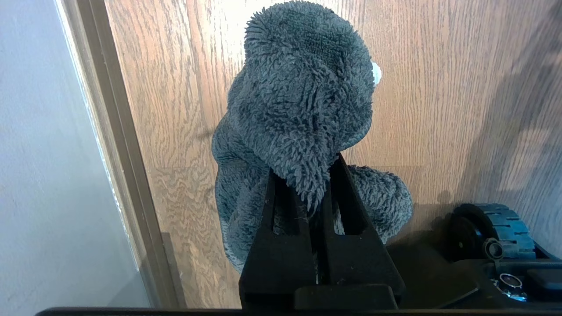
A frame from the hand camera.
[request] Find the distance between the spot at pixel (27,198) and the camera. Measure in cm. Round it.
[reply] 33 centimetres
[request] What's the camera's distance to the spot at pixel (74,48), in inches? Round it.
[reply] 15 inches
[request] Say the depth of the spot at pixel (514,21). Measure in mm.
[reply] 422 millimetres
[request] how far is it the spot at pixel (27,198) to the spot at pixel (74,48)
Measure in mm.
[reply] 199 millimetres
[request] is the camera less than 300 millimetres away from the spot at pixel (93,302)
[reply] No
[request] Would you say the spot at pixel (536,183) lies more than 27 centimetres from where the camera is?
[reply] Yes
